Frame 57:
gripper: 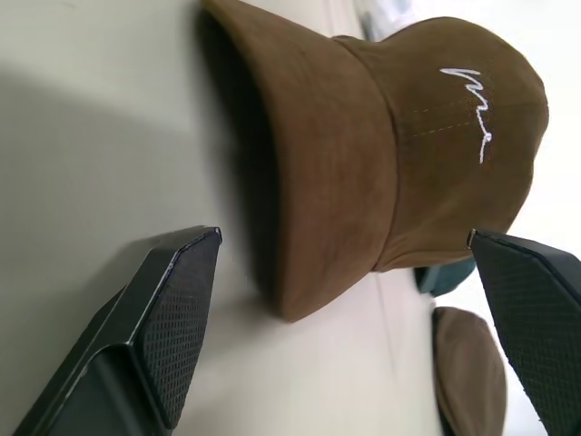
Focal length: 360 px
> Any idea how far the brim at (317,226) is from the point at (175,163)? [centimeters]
4.7
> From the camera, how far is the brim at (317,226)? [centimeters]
11.4
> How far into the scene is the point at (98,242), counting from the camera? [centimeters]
7.6
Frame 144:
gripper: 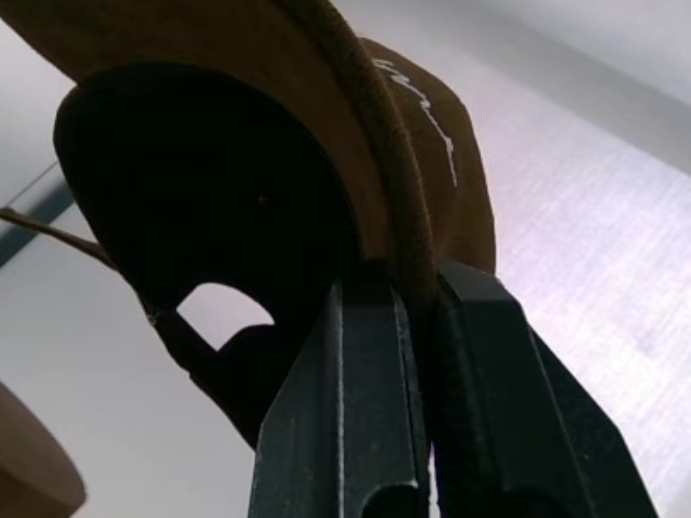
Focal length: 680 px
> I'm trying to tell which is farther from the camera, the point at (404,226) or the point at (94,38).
point at (94,38)
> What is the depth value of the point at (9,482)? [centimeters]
20.5
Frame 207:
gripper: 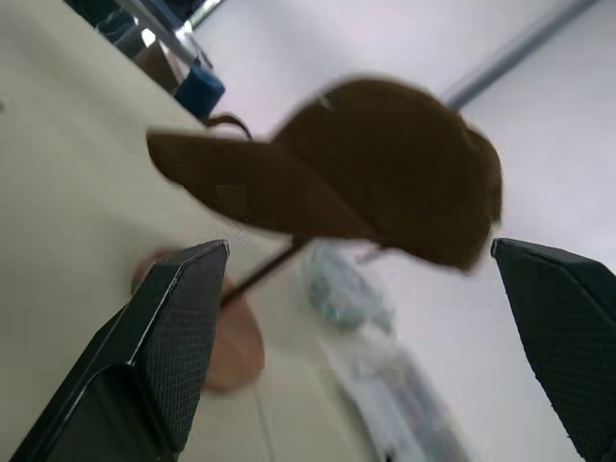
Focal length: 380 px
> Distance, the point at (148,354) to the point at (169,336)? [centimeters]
0.7
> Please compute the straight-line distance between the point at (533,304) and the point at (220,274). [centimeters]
7.4
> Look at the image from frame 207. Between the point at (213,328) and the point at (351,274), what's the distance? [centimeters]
52.8
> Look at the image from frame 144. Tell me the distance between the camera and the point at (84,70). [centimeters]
13.7
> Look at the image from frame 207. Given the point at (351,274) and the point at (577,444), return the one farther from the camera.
point at (351,274)
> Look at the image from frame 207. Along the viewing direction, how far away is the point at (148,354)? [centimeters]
6.0
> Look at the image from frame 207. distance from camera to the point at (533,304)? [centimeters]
8.5
